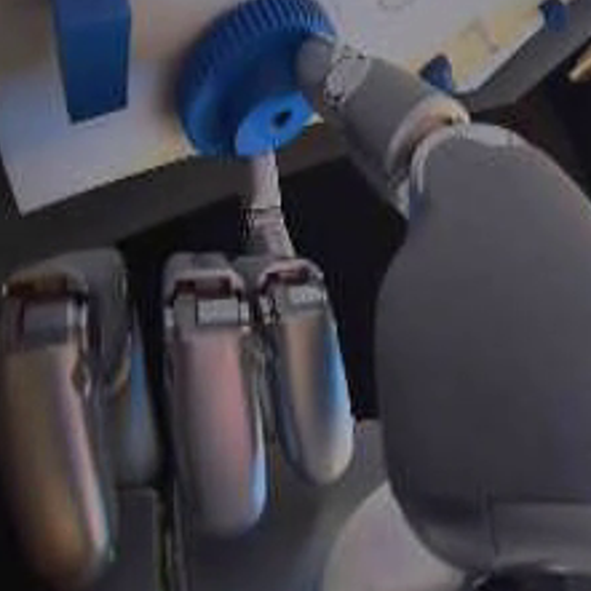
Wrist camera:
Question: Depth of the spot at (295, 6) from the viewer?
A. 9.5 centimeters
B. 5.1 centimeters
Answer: A. 9.5 centimeters

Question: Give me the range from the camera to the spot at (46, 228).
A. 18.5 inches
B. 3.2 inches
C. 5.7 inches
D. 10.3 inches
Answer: C. 5.7 inches

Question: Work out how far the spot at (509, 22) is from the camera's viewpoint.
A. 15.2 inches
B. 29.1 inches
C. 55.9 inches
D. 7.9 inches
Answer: D. 7.9 inches

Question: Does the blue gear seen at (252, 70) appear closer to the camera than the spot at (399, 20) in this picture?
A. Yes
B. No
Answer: A. Yes

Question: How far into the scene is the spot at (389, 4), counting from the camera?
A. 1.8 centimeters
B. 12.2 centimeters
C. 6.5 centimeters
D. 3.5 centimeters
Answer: B. 12.2 centimeters

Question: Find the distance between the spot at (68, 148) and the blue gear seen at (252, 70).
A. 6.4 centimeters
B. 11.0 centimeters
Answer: A. 6.4 centimeters

